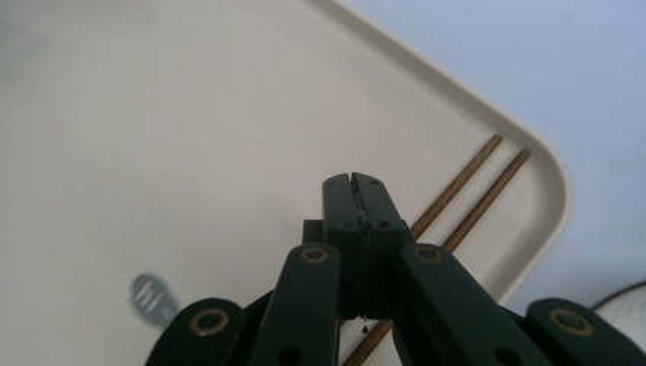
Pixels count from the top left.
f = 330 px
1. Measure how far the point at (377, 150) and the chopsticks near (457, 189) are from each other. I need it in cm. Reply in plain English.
I'd say 4.4 cm.
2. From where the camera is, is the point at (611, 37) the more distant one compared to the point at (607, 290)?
yes
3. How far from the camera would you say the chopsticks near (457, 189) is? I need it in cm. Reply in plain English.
The chopsticks near (457, 189) sits about 16.0 cm away.
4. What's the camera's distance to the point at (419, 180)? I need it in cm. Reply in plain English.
The point at (419, 180) sits about 16.3 cm away.
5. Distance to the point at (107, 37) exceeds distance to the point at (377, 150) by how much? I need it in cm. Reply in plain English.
That's about 4.2 cm.
